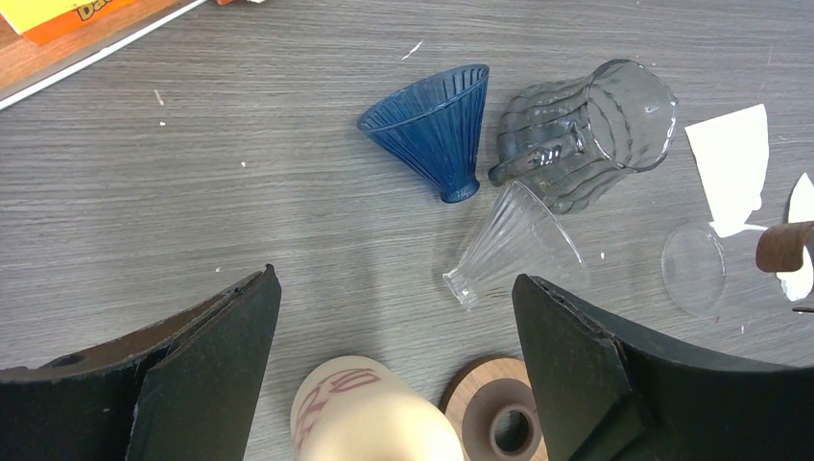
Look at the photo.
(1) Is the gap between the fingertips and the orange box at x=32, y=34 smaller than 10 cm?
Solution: no
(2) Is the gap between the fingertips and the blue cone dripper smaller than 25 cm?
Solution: yes
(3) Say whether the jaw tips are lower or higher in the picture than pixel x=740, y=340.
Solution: higher
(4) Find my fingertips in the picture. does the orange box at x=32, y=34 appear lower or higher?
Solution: higher
